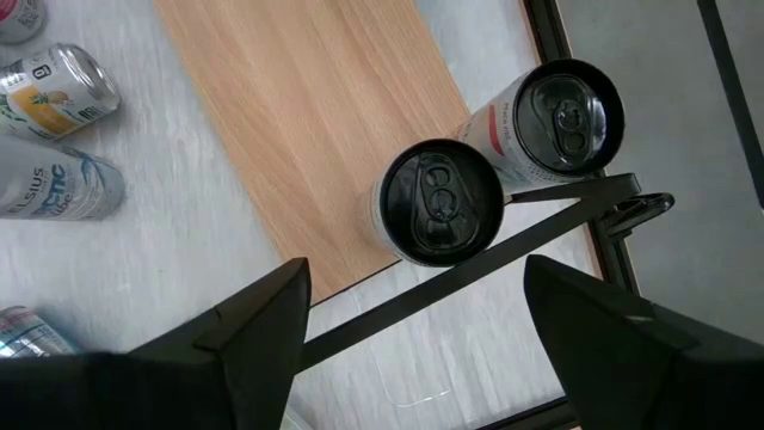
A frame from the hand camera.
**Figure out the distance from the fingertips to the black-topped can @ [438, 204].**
2.4 in

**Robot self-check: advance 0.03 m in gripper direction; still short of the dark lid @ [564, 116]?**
yes

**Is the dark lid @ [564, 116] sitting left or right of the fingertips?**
right

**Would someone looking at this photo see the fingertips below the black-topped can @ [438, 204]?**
yes

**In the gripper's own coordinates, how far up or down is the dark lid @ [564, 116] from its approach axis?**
1.4 in up

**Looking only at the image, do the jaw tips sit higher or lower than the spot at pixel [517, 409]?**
higher

